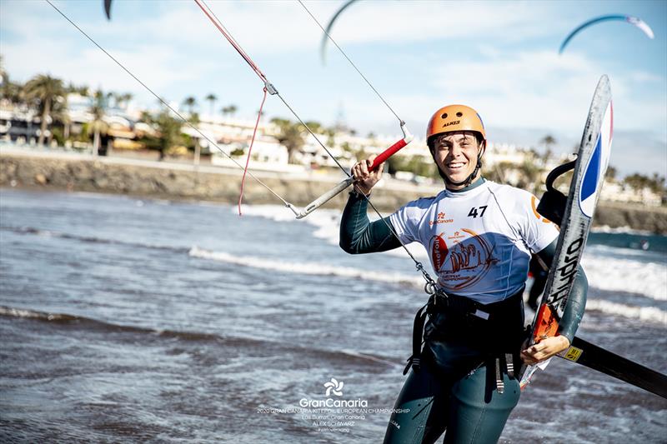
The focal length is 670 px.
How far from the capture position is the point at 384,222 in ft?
10.7

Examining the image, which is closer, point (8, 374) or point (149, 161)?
point (8, 374)

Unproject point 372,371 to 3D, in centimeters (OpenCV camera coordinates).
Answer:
(41, 157, 711)

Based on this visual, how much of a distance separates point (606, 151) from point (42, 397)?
4.53 meters

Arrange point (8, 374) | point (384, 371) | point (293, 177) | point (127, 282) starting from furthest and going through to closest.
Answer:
point (293, 177) → point (127, 282) → point (384, 371) → point (8, 374)

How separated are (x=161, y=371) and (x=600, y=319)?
876cm

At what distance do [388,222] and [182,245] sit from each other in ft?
56.4

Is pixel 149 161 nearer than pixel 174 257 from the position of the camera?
No

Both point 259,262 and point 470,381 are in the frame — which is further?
point 259,262

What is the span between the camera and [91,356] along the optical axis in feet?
21.5

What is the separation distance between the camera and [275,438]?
4.88 m

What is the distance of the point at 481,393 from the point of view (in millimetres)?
2863

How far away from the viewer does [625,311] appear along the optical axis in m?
13.7

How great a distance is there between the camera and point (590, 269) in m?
23.5

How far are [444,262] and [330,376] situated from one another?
13.2ft

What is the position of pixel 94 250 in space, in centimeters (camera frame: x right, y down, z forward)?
(-562, 67, 1586)

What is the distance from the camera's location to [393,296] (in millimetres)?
13219

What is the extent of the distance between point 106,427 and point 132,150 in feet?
256

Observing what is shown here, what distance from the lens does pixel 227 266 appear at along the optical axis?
1577cm

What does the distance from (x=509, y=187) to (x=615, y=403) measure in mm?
4555

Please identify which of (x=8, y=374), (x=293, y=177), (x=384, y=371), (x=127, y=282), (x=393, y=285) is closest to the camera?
(x=8, y=374)

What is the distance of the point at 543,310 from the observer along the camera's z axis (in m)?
2.69

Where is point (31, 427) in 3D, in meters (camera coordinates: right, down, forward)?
(-2.06, 1.40, 4.59)
